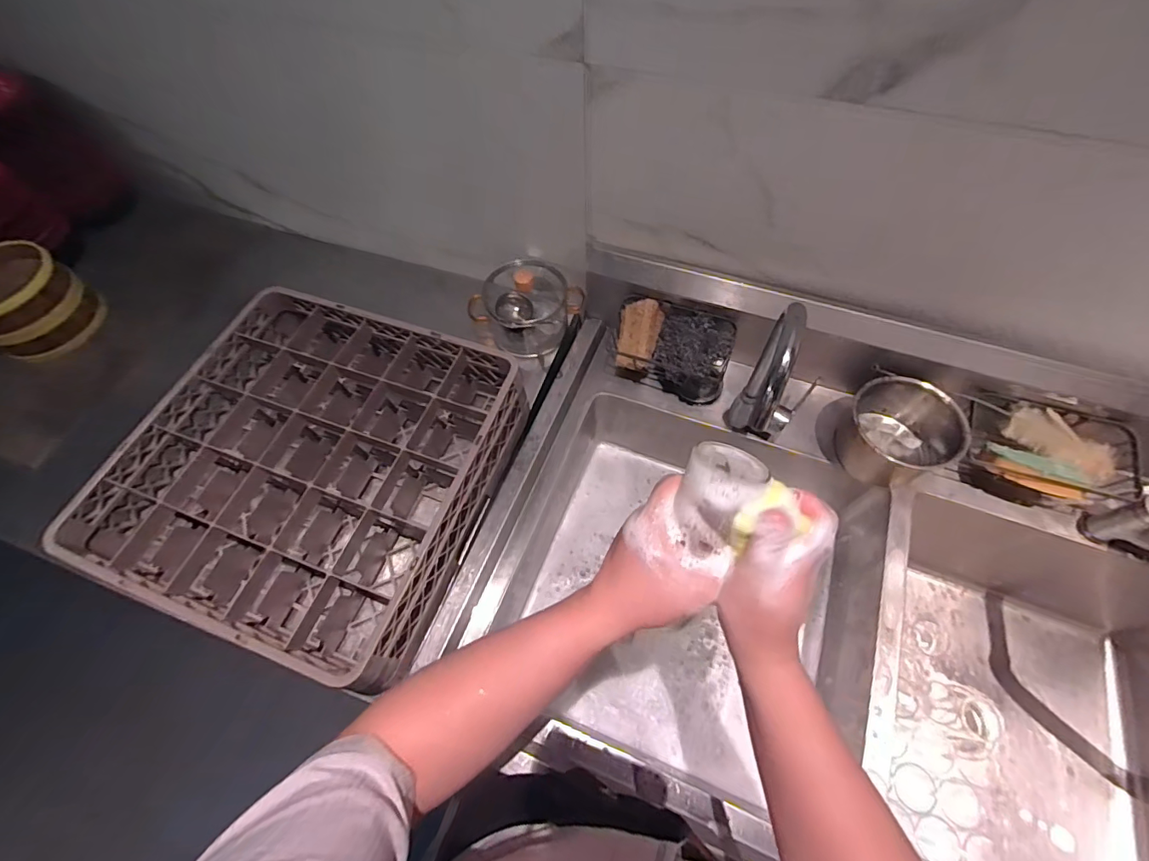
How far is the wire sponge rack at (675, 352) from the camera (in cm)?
82.6
